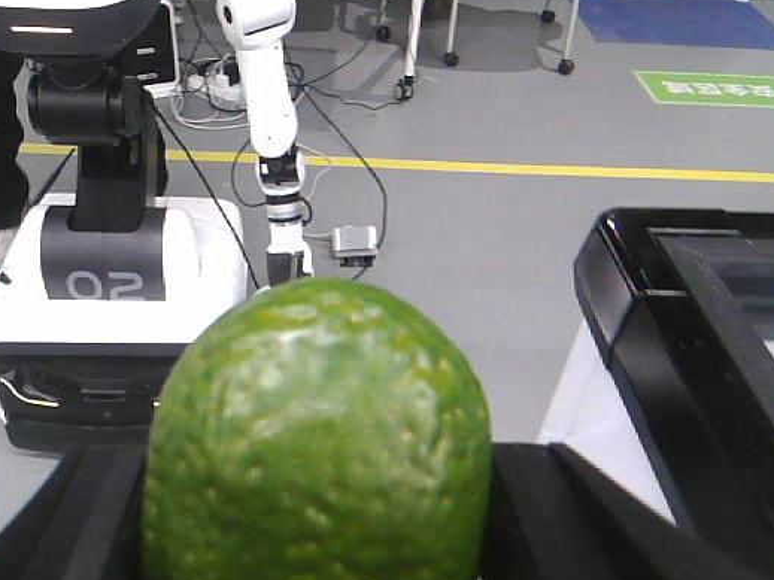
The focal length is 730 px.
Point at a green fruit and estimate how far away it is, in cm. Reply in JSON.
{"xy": [318, 491], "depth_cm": 9.3}
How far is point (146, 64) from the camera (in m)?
1.38
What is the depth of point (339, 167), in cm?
232.4
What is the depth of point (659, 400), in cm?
51.7
